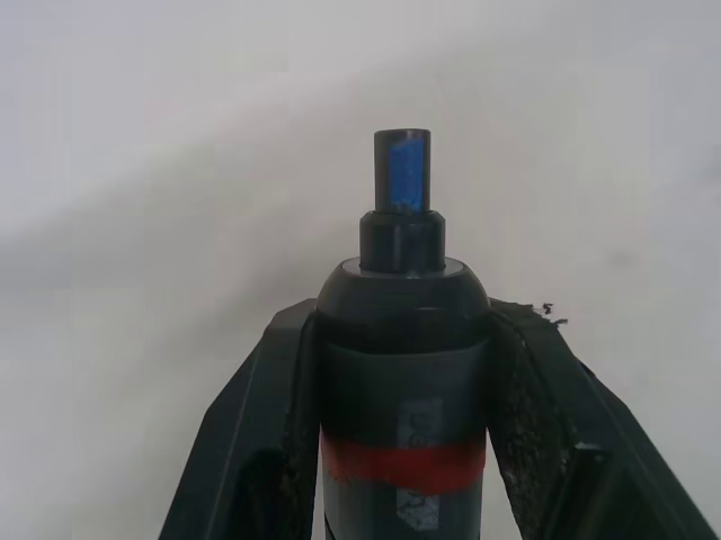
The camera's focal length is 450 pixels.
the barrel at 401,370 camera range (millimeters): 75
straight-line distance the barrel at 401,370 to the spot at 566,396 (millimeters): 25
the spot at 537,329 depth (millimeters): 75
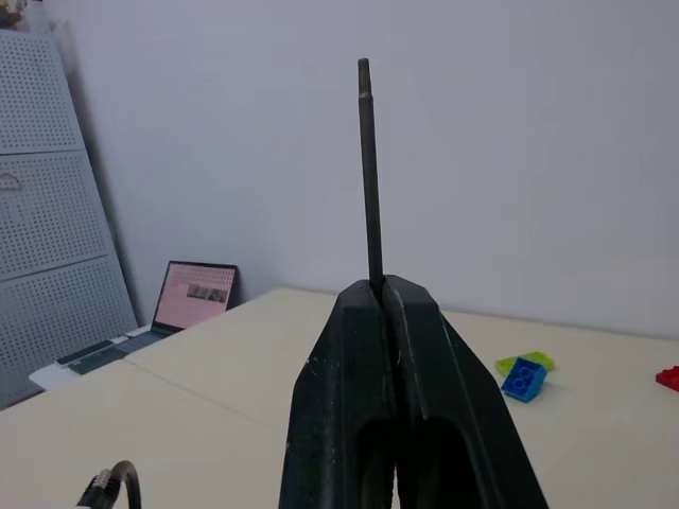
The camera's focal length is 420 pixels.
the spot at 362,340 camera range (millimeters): 69
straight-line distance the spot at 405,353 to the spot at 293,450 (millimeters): 23
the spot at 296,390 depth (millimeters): 66
